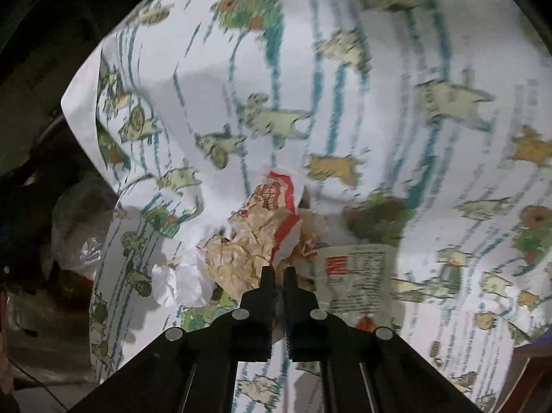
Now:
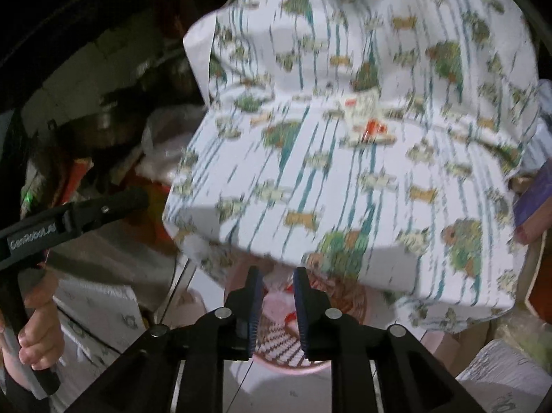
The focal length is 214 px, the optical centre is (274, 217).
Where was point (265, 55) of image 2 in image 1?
[176, 130]
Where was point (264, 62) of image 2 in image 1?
[178, 142]
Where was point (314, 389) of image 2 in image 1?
out of view
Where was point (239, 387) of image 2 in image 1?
out of view
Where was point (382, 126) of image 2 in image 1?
hidden
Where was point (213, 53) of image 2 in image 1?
[100, 123]
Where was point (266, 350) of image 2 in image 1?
out of view
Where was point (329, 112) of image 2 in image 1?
hidden
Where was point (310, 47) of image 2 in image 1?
[264, 124]
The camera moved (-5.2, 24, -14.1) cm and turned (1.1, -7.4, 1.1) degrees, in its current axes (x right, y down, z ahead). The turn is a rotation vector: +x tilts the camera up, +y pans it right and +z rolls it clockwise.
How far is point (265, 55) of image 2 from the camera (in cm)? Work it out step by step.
Match in image 1: (176, 130)
Lens distortion: too large to triangulate
Depth by eye ≈ 32.8 cm
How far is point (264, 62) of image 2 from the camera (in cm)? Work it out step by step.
Match in image 1: (178, 142)
Lens distortion: too large to triangulate
Depth by eye ≈ 34.2 cm
